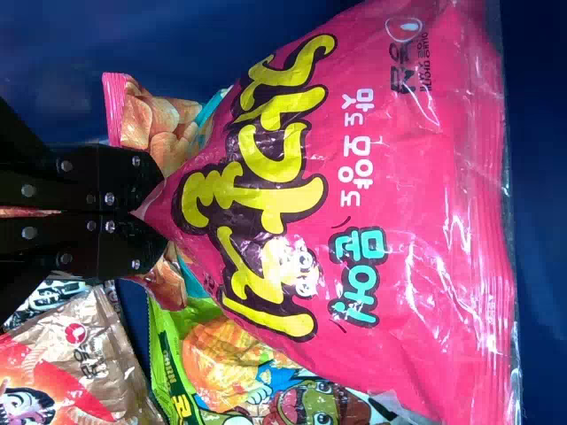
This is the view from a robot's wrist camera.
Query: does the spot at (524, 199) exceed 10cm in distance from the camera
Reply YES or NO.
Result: YES
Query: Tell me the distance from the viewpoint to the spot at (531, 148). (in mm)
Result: Looks like 173mm.
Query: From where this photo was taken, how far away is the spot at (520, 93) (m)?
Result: The spot at (520, 93) sits about 0.170m away.
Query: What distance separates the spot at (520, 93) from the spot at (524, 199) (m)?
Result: Somewhere around 0.056m.
